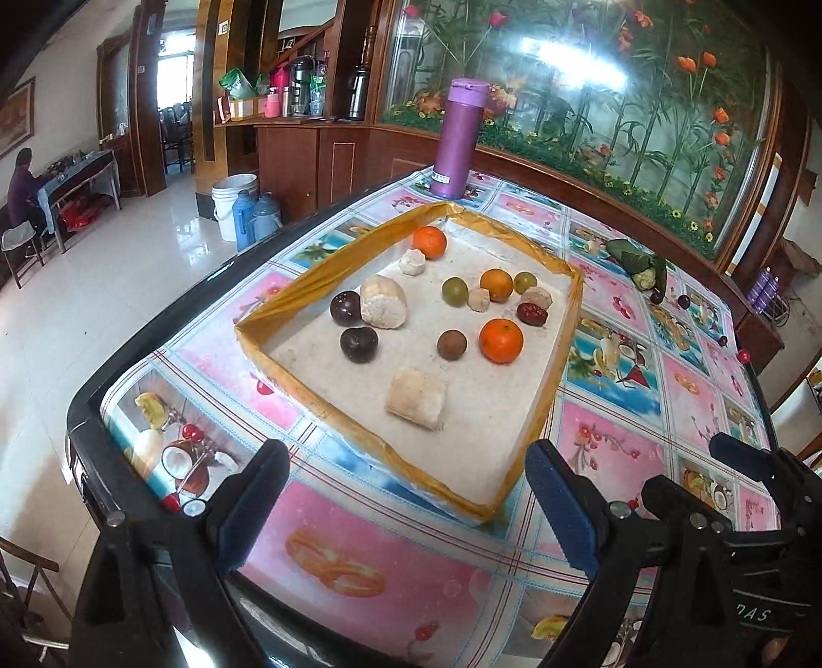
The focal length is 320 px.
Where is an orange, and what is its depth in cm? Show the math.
Pixel: (501, 339)
Edge pixels: (482, 328), (519, 352)
Size in the image = √((519 − 482)² + (352 − 328)²) = 44 px
Actual size ≈ 3.4 cm
Depth = focal length × actual size / size in the image = 320 × 3.4 / 44 = 24.7 cm
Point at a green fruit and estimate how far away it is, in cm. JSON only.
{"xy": [455, 291], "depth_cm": 27.9}
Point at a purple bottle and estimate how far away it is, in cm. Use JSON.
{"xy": [469, 93], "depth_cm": 35.4}
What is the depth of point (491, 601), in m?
0.126
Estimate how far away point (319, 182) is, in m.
1.349
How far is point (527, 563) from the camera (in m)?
0.143
